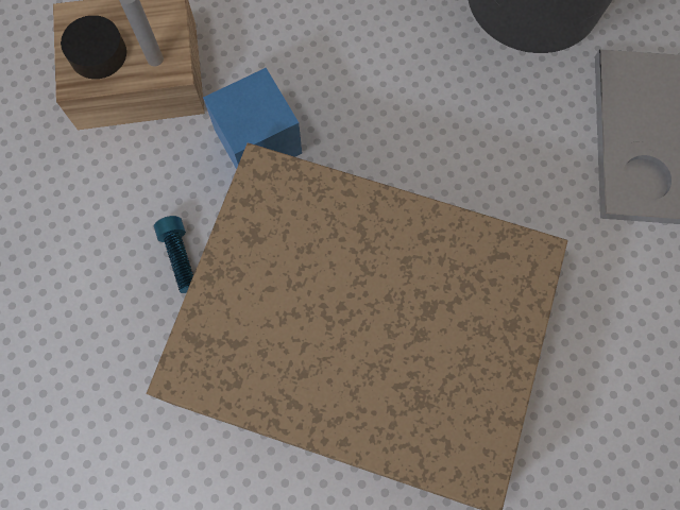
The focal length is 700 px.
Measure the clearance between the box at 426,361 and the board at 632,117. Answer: approximately 4.8 centimetres
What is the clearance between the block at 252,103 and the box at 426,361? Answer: approximately 0.5 centimetres
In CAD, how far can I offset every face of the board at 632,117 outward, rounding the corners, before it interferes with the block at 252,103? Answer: approximately 17.1 centimetres
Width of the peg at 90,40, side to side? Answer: approximately 3.1 centimetres
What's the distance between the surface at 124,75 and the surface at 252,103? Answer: approximately 7.3 centimetres
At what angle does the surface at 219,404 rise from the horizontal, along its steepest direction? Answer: approximately 0°
